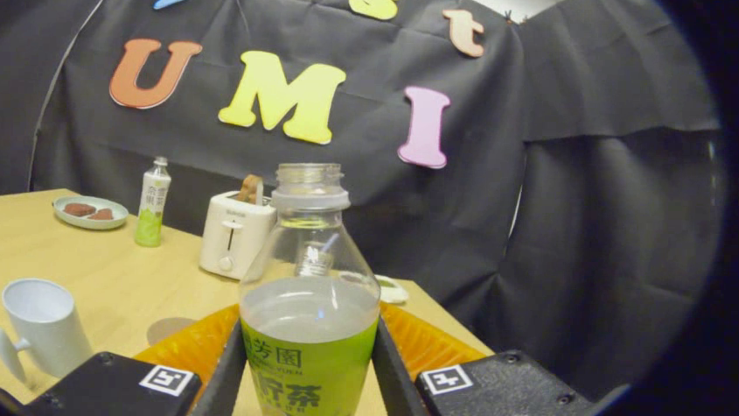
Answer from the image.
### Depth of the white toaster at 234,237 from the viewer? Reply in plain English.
Somewhere near 47.0cm.

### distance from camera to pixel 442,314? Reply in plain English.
56.4cm from the camera.

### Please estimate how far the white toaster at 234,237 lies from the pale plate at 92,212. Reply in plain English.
About 44.5cm, straight-line.

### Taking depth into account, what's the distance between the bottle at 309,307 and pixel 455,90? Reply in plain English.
Roughly 96.2cm in a straight line.

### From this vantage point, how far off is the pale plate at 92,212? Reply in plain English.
Around 44.9cm.

